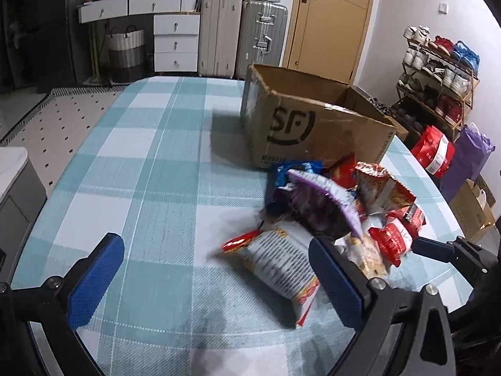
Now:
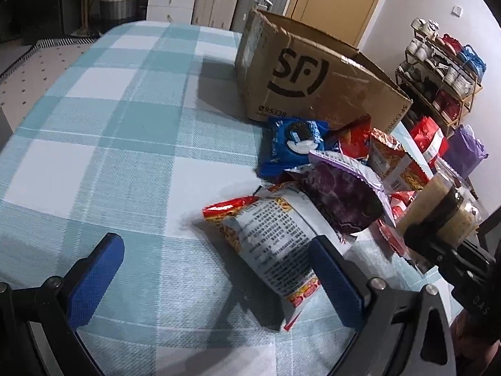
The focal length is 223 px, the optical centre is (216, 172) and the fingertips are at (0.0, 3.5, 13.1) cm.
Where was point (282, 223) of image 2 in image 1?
[282, 246]
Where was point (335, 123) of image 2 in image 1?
[329, 161]
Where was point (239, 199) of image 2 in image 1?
[249, 233]
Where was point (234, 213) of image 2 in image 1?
[246, 245]
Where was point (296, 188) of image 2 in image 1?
[290, 219]
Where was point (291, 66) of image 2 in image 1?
[284, 120]
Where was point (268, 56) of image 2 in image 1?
[264, 114]
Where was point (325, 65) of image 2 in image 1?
[312, 115]
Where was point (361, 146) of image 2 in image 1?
[349, 179]
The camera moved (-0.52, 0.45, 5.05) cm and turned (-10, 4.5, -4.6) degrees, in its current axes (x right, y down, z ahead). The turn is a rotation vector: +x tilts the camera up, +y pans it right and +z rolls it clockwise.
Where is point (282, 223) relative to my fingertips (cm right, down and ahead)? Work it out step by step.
Same point in image 1: (282, 246)
Lens distortion: small
Without the rotation = (282, 246) rotated by (10, -4.5, 4.6) degrees = (257, 208)
Shift in x = 257 - 282 = -25 px
Pixels from centre = 257 - 216 = 41 px
Depth = (focal length * move right - pixels from centre * move ahead) / shift = (223 * (-0.52) - 41 * 5.05) / (-25) = (-115.96 - 207.05) / (-25) = -323.01 / (-25) = 12.9 cm
Right of the camera ~ 4.0 cm
Down from the camera ~ 3.1 cm
Offset = (right, down, depth) - fingertips = (4.0, 3.1, 12.9) - (0.0, 3.5, 13.1) = (4.0, -0.4, -0.2) cm
Between the fingers? maybe
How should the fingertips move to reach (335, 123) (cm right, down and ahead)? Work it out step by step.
Same point in image 1: (329, 161)
Lens distortion: too large to triangulate
Depth ~ 22.7 cm
Right of the camera ~ 13.9 cm
Down from the camera ~ -5.7 cm
Offset = (right, down, depth) - fingertips = (13.9, -5.7, 22.7) - (0.0, 3.5, 13.1) = (13.9, -9.2, 9.6) cm
Between the fingers? no
